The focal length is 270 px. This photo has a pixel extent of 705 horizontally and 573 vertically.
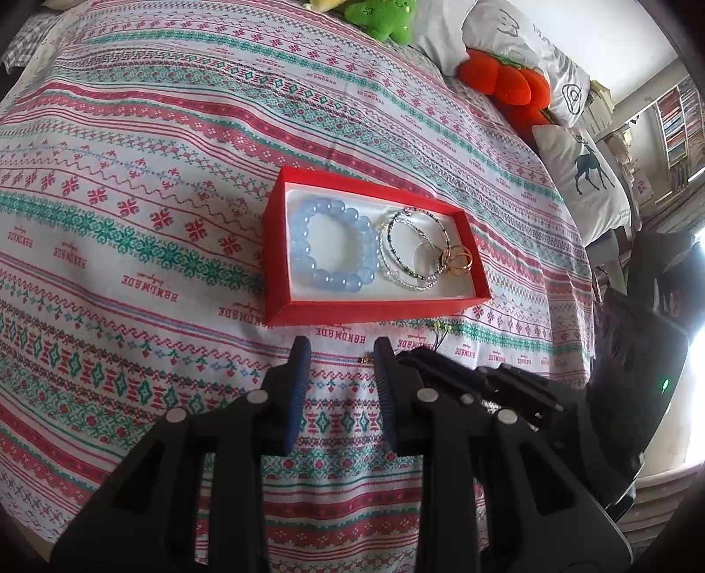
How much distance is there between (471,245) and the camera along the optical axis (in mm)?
230

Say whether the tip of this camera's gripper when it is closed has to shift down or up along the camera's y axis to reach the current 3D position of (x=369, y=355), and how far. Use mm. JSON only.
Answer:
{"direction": "down", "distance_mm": 26}

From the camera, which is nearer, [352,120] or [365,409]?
[365,409]

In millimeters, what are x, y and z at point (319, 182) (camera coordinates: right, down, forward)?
(-15, -66, 180)

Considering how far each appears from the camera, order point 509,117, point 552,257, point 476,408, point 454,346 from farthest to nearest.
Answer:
point 509,117 > point 552,257 > point 454,346 > point 476,408

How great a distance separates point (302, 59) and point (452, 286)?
0.337 metres

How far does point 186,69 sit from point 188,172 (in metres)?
0.145

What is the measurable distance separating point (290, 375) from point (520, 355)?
1.115ft

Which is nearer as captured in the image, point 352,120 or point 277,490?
point 277,490

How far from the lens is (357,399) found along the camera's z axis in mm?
187

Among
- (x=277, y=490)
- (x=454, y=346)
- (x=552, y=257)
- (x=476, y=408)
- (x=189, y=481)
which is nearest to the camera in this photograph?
(x=189, y=481)

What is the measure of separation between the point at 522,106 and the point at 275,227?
859 mm

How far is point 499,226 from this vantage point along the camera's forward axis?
0.369 m

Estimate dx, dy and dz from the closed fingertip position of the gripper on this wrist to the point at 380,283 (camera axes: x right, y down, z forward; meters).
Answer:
(0.028, -0.031, 0.058)

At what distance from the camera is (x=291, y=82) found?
238 millimetres

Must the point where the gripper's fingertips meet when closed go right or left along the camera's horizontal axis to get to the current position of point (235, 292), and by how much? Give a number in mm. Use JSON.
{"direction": "left", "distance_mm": 71}

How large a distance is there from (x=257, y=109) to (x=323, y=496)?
320 mm

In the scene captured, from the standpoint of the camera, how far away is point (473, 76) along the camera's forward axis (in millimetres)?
549

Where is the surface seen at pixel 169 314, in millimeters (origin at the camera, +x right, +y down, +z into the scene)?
(-107, 22, 144)

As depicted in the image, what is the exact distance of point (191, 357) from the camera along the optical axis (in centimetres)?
14.4

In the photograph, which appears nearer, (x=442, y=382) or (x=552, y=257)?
(x=442, y=382)

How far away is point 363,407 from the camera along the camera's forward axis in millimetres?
189

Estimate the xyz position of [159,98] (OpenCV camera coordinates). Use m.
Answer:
(-0.171, -0.169, 0.170)

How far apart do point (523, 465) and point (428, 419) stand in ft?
0.106

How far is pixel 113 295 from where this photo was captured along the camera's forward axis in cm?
12.5

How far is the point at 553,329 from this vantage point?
1.211ft

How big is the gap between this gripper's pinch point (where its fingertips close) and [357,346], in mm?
75
